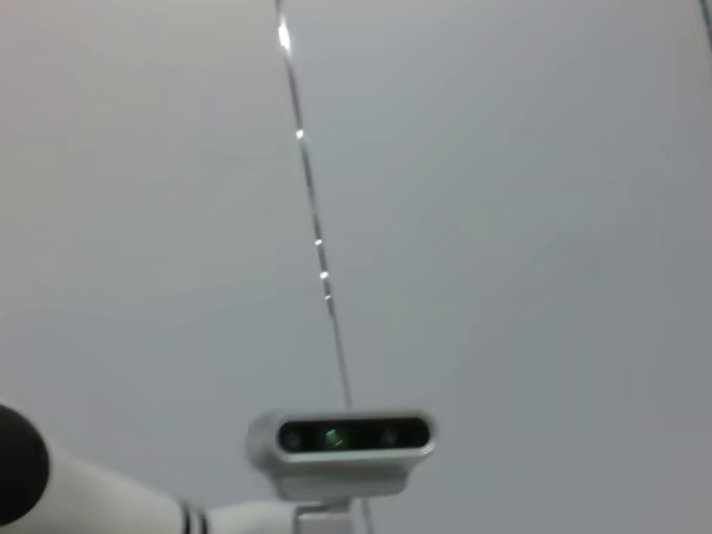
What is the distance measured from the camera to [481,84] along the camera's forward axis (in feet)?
2.999

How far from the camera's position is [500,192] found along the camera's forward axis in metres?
0.903

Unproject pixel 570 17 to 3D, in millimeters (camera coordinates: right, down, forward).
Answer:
(192, -223, 931)

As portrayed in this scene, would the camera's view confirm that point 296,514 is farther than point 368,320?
No

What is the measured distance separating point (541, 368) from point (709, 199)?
21.8 centimetres

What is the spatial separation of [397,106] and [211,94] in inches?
6.25

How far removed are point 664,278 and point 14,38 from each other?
585 millimetres

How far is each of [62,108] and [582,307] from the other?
46.8cm

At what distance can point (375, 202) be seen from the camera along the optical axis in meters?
0.888

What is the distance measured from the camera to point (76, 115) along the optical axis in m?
0.866

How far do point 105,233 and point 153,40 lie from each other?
0.167 m

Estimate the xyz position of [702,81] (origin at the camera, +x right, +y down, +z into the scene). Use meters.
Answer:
(0.313, -0.168, 0.936)

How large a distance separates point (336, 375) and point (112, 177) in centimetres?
24.6

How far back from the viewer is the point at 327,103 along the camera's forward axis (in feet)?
2.932

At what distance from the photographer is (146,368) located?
33.48 inches

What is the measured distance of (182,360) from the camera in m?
0.854

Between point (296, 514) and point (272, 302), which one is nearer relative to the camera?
point (296, 514)

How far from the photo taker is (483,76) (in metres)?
0.915

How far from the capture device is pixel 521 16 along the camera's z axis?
0.926 m

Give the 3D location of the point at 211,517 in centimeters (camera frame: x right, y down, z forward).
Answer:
(-8.0, 13.9, 57.6)
